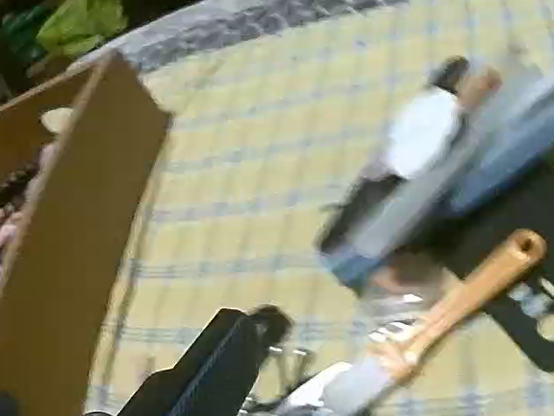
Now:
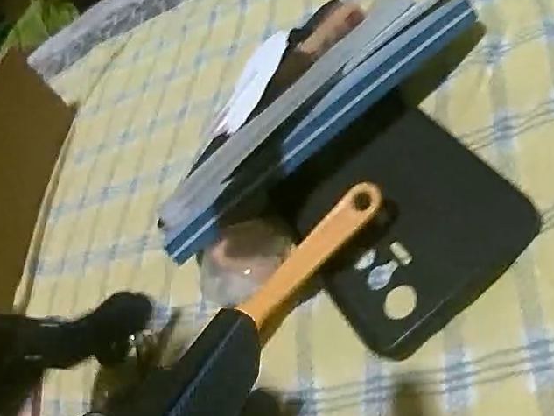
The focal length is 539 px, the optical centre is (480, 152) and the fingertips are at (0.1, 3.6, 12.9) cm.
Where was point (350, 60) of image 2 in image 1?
[504, 125]
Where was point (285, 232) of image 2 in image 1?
[444, 264]
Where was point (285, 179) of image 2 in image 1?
[453, 222]
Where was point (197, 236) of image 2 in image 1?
[372, 263]
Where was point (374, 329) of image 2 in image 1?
[533, 349]
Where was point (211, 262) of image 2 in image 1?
[374, 285]
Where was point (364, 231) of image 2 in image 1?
[527, 270]
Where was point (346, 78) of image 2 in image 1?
[504, 140]
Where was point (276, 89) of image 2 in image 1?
[449, 145]
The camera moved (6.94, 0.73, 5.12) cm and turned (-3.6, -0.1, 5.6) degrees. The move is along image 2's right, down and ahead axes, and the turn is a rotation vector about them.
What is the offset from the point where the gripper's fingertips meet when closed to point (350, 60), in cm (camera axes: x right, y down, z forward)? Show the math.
Match in image 1: (504, 125)
Lens distortion: small
Corrected for the turn = (504, 125) rotated by (3.6, 0.1, -5.6) degrees = (501, 89)
Disparity in x = 501 - 350 = 151 px
Pixels from centre = 501 - 480 = 21 px
Depth = (focal length · move right - pixels from centre · move ahead) / disparity = (539 · 6.94 - 21 · 5.12) / 151 = (3740.66 - 107.52) / 151 = 3633.14 / 151 = 24.1 cm
Right of the camera ≈ -5.9 cm
Down from the camera ≈ -4.2 cm
From the fingertips = (right, down, depth) - fingertips = (-5.9, -4.2, 24.1) - (0.1, 3.6, 12.9) = (-6.0, -7.8, 11.2) cm
Would closing now pinch that exact spot? no
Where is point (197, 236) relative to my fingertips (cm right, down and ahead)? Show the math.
Match in image 1: (372, 263)
Lens distortion: too large to triangulate
Depth by eye ≈ 20.2 cm
Right of the camera ≈ -11.9 cm
Down from the camera ≈ 3.5 cm
From the fingertips = (right, down, depth) - fingertips = (-11.9, 3.5, 20.2) - (0.1, 3.6, 12.9) = (-12.0, -0.1, 7.3) cm
Would closing now pinch that exact spot? no
